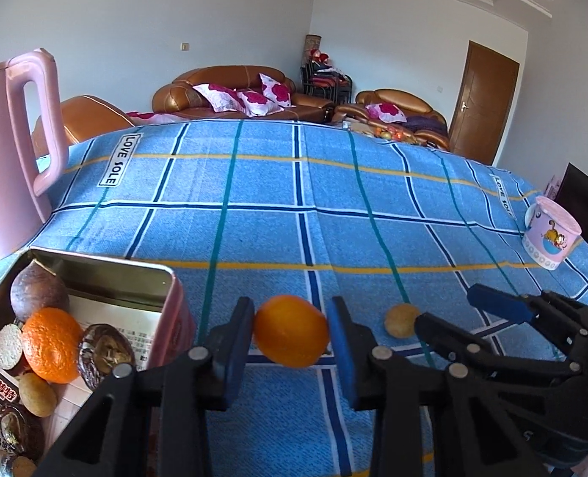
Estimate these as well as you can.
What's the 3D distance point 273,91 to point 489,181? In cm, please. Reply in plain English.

Measured point to point, point 273,91 and point 489,181 are 275.7 cm apart.

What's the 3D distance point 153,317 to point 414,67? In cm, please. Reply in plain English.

Measured point to point, point 153,317 and point 414,67 are 430.4 cm apart.

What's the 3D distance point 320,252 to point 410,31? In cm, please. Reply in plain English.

Measured point to point, point 320,252 and point 410,31 are 434.7 cm apart.

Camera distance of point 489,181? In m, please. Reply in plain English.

From the viewpoint of this photo, point 489,181 is 0.358 m away.

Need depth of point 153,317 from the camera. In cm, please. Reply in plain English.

Along the camera's viewing axis, point 153,317 is 14.7 cm out.

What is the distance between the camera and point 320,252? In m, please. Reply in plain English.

Seen from the camera, point 320,252 lies at a depth of 0.222 m.

